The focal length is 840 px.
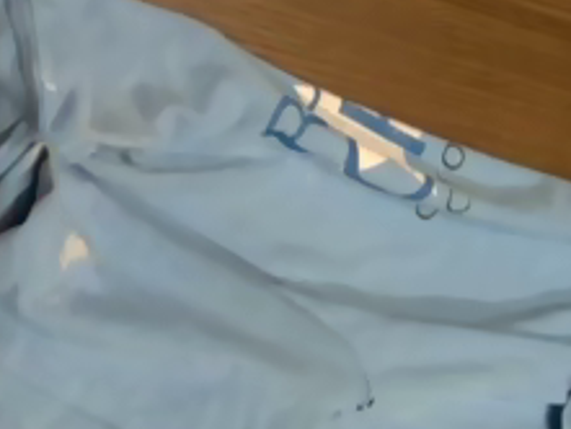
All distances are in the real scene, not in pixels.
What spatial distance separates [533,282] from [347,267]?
12.8 cm

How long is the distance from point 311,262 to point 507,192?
0.131m

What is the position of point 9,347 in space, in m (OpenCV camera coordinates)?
(-0.118, 0.057, 0.344)

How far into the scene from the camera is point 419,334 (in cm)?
46.6

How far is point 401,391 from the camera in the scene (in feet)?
1.523

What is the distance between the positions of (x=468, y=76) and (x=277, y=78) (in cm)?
12.0

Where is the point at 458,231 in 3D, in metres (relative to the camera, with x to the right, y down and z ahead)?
(0.090, 0.010, 0.482)

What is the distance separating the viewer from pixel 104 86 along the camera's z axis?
36.3cm

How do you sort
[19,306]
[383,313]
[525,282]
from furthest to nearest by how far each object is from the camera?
[525,282]
[383,313]
[19,306]

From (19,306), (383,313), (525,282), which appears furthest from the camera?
(525,282)

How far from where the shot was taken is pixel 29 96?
331 mm

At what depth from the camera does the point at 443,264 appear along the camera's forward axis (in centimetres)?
47.7

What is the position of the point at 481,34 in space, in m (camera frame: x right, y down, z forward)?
(0.101, -0.096, 0.485)

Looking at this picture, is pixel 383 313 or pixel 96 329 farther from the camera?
pixel 383 313

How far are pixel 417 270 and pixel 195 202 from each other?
0.137 meters

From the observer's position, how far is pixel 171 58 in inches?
14.97

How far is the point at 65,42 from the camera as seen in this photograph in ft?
1.161

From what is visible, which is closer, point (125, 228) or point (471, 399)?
point (125, 228)

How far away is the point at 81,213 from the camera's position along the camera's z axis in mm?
360

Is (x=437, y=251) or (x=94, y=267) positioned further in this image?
(x=437, y=251)

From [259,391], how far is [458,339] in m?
0.125

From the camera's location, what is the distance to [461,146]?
1.577 ft

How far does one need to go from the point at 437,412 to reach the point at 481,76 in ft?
0.599
